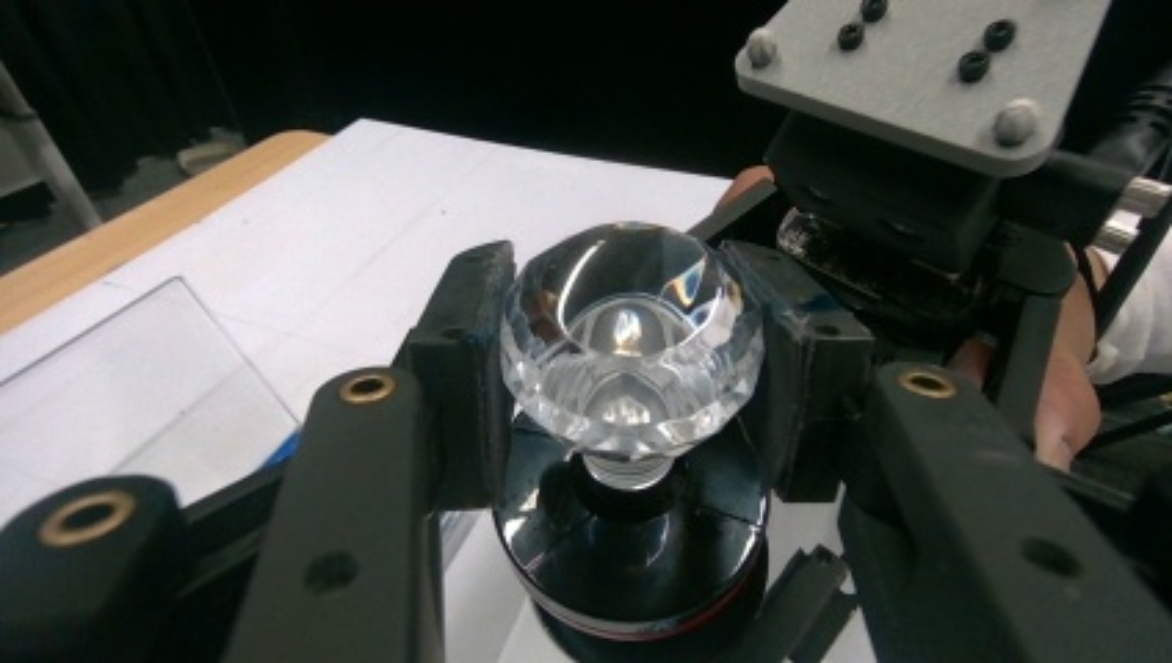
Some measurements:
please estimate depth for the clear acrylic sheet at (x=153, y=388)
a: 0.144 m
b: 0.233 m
b
